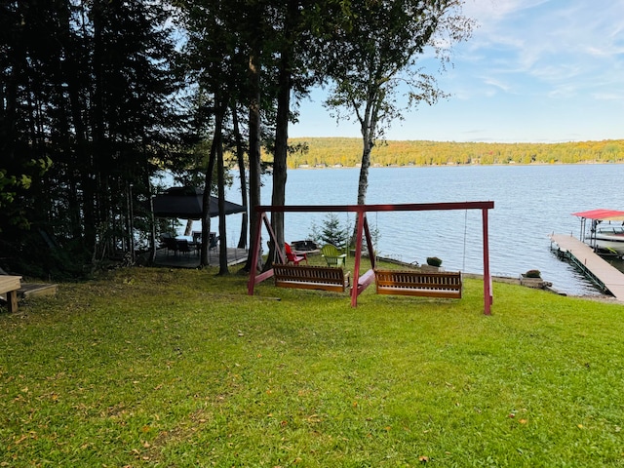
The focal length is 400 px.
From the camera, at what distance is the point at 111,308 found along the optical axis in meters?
6.08

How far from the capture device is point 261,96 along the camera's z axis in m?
9.74

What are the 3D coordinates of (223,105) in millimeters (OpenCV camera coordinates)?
(-2272, -3302, 10297)

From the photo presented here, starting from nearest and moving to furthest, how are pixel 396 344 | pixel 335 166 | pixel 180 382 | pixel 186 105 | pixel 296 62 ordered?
pixel 180 382 < pixel 396 344 < pixel 296 62 < pixel 186 105 < pixel 335 166

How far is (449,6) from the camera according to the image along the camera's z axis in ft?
43.1

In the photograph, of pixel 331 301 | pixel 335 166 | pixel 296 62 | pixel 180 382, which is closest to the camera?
pixel 180 382

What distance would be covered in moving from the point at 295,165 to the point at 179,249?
1972 cm

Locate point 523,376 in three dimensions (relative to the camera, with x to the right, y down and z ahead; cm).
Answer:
(199, 135, 377)

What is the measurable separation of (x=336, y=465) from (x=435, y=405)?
3.65 feet

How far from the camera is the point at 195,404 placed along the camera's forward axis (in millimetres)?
3279

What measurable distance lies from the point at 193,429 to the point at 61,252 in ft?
21.7

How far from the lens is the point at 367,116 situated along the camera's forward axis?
15.6m

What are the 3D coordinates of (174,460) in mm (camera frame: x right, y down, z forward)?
(-896, 1472, 2596)

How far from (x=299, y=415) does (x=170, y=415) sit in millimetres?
1009

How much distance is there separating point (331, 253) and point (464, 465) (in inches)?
303

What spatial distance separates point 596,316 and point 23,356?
7.69 metres

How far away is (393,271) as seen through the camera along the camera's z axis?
6660mm

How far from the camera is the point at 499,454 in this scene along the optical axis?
265 centimetres

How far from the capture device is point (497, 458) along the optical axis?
8.57 ft

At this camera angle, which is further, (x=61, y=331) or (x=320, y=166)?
(x=320, y=166)

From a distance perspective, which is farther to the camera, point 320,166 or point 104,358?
point 320,166

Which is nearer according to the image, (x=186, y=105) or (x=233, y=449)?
(x=233, y=449)

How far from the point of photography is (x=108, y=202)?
967 cm
